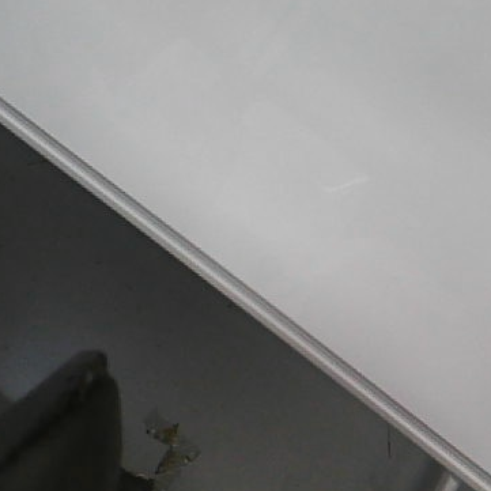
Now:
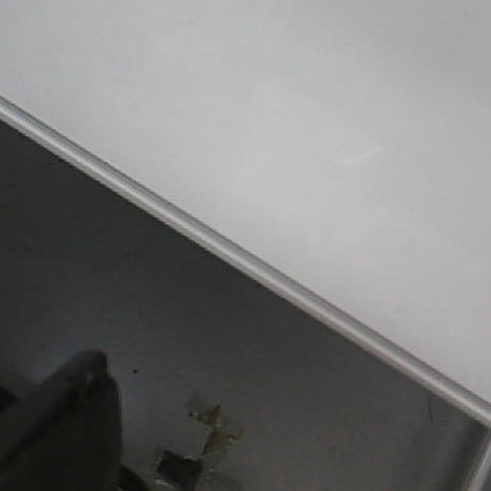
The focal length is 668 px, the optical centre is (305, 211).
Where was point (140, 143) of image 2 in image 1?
[129, 153]
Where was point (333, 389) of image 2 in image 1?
[294, 418]
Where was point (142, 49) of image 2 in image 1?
[141, 62]
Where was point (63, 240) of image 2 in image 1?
[36, 242]
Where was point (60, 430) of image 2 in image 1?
on the gripper
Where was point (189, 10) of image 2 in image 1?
[193, 29]
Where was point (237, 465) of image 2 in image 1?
[189, 488]
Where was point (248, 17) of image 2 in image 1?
[249, 42]
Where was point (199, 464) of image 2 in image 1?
[150, 483]
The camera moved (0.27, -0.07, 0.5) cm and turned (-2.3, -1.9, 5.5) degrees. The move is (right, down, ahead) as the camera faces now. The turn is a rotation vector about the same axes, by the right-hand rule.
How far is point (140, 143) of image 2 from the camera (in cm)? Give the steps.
Match in image 1: (129, 153)
Lens distortion: small
Without the rotation = (129, 153) rotated by (2.3, 1.9, -5.5) degrees = (146, 143)
Shift in x = 146 - 140 = 6 px, too small to triangulate
Depth by eye: about 42.8 cm
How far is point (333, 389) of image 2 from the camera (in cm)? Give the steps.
Match in image 1: (294, 418)
Lens distortion: small
Without the rotation = (294, 418) rotated by (2.3, 1.9, -5.5) degrees = (335, 388)
Shift in x = 335 - 333 = 2 px, too small to triangulate
Depth by eye: about 110.8 cm
